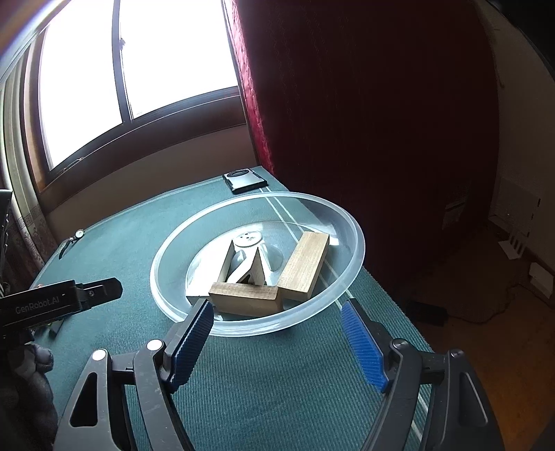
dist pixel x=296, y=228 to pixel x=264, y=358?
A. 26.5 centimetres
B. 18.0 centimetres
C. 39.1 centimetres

B

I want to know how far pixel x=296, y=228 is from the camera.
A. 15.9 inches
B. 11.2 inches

B

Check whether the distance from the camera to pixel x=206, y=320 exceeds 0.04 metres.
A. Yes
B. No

A

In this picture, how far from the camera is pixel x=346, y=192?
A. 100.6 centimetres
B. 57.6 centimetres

B

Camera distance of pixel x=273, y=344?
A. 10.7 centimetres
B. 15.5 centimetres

B

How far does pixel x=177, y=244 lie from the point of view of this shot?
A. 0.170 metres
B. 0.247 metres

B

